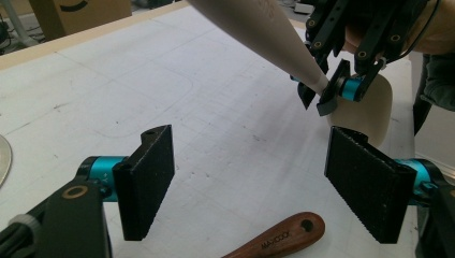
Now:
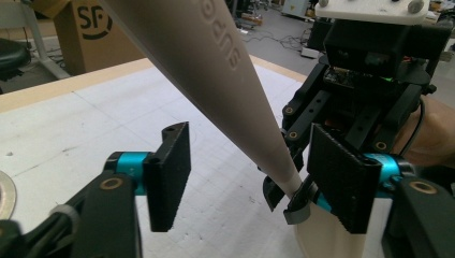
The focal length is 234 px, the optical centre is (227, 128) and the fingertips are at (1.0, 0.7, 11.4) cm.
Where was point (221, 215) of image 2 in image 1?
[226, 154]
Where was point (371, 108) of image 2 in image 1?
[388, 4]
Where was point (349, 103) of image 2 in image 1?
[367, 5]
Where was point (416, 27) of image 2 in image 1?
out of view
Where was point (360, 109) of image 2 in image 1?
[377, 8]
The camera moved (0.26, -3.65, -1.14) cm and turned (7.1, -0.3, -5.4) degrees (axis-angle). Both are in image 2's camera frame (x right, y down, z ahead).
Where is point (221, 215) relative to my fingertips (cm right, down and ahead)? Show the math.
Match in image 1: (226, 154)
Lens distortion: small
With the camera's turn undone = (226, 154) rotated by (-7.1, 0.3, 5.4) degrees = (223, 184)
Shift in y = 184 - 215 = -31 px
Pixels from centre = 184 - 128 = 56 px
Depth = (focal length * move down - pixels from centre * move ahead) / shift = (234 * (-3.65) - 56 * (-1.14)) / (-31) = (-854.1 - (-63.84)) / (-31) = -790.26 / (-31) = 25.5 cm
Right of the camera = (x - centre x) * depth / focal length = (221 - 227) * 25.5 / 234 = -0.7 cm
Down from the camera = (y - centre y) * depth / focal length = (215 - 128) * 25.5 / 234 = 9.5 cm
From the fingertips = (right, down, depth) - fingertips = (-0.7, 9.5, 25.5) - (1.0, 0.7, 11.4) = (-1.7, 8.8, 14.1) cm
Between the fingers? no
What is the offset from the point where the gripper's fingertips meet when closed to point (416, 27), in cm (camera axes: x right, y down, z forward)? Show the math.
Match in image 1: out of view, so can't triangulate
Depth: about 12.7 cm
Right of the camera: about 10.4 cm
Down from the camera: about -5.6 cm
From the fingertips = (right, down, depth) - fingertips = (10.4, -5.6, 12.7) - (1.0, 0.7, 11.4) = (9.4, -6.3, 1.3) cm
Between the fingers? no
